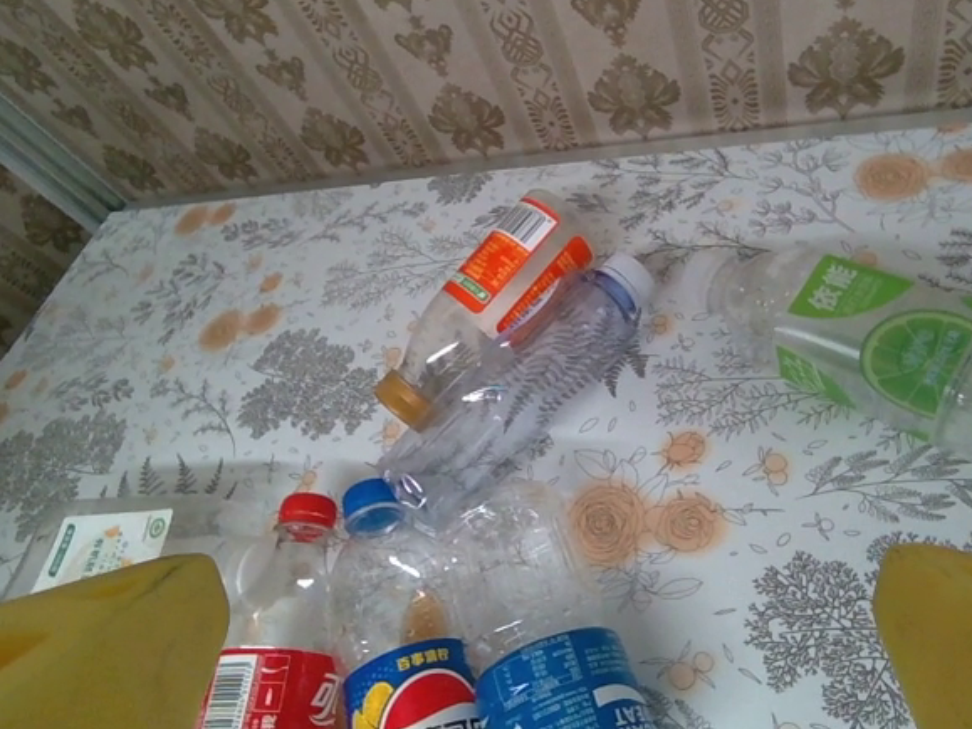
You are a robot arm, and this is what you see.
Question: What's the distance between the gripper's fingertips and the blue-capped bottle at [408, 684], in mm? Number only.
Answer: 207

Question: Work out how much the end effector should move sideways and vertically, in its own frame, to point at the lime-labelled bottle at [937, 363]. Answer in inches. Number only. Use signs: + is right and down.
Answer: [6.3, 2.1]

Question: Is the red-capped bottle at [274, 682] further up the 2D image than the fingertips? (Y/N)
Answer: N

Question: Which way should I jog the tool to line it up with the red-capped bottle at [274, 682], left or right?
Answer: left

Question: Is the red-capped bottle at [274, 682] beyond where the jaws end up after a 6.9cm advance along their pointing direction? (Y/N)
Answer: Y

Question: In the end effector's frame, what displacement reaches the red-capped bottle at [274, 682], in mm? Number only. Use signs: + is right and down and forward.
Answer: [-118, 189, 124]

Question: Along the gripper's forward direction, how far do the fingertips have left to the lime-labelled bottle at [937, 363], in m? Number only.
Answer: 0.163

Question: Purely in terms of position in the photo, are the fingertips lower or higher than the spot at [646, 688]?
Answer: higher

